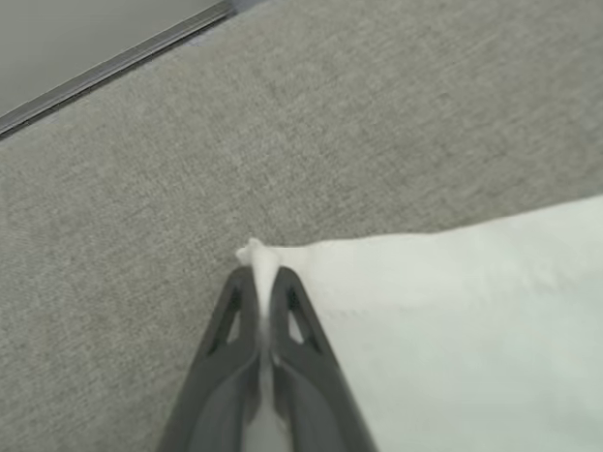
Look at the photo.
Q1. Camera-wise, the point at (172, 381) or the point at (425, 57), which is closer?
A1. point at (172, 381)

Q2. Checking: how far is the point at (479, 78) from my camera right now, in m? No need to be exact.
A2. 0.14

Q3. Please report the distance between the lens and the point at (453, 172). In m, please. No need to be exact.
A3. 0.12

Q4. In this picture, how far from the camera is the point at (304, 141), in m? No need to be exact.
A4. 0.13

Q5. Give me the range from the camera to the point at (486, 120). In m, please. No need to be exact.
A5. 0.13

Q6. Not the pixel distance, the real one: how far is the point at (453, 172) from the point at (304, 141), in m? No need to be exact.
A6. 0.04

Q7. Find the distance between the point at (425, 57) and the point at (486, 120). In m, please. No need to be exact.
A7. 0.03

